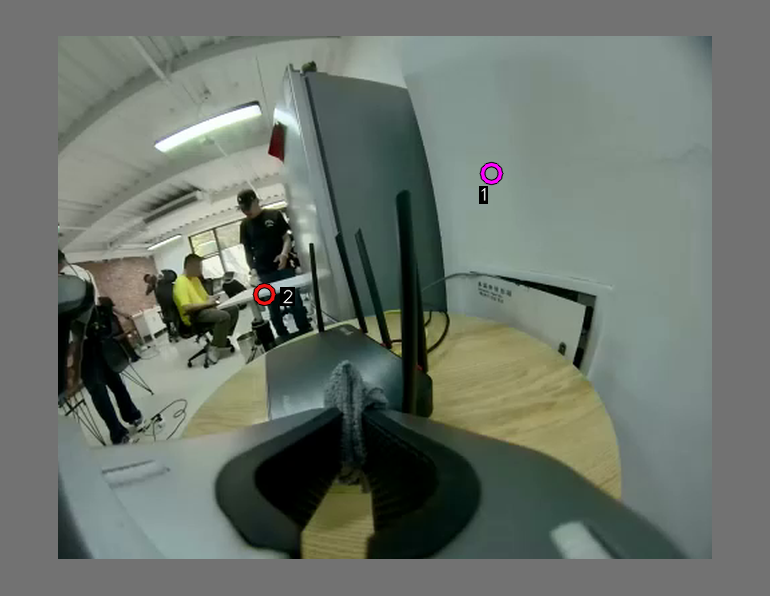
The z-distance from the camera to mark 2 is 1.004 metres.
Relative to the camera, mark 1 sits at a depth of 0.345 metres.
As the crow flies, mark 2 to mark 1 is 1.118 metres.
